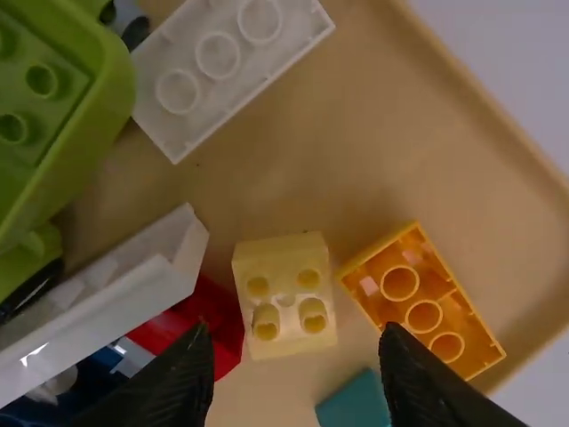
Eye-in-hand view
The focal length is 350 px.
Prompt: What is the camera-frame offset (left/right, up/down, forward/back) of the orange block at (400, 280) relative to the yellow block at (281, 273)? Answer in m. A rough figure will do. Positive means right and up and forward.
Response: [0.04, 0.00, 0.00]

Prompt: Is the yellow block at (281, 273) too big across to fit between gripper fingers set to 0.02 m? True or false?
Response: True

